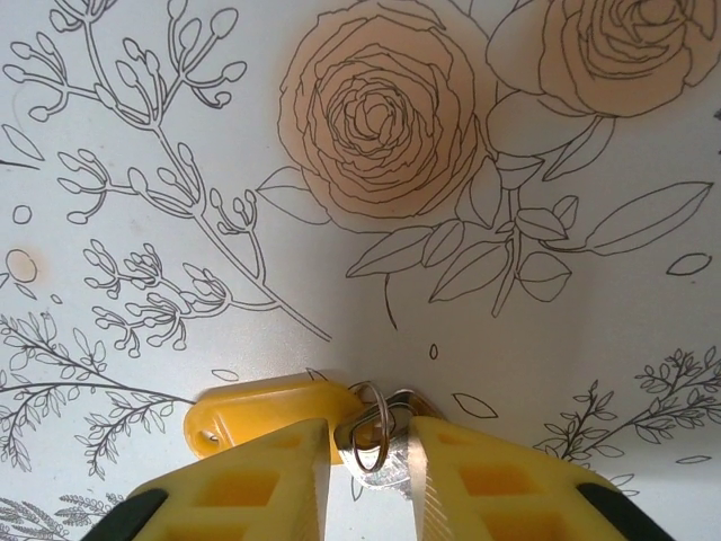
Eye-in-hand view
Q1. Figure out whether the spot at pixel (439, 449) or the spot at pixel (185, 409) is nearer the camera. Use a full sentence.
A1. Between the spot at pixel (439, 449) and the spot at pixel (185, 409), the nearer to the camera turns out to be the spot at pixel (439, 449).

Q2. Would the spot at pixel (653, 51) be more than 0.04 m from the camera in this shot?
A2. yes

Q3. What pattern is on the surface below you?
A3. It has dark line drawings of flowers, leaves and branching stems, with some of the flowers shaded peach-orange.

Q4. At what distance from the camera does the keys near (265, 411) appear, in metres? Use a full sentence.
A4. From the viewpoint of this photo, the keys near (265, 411) is 0.104 m away.

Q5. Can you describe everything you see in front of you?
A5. I'm looking at a pale surface decorated with flowers and leafy stems. A yellow tag joined by a metal ring to silvery metal keys is near the bottom of my view. My two yellow gripper jaws reach in from the bottom edge, on either side of the metal part.

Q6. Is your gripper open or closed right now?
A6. Partly open, with a gap between the jaws.

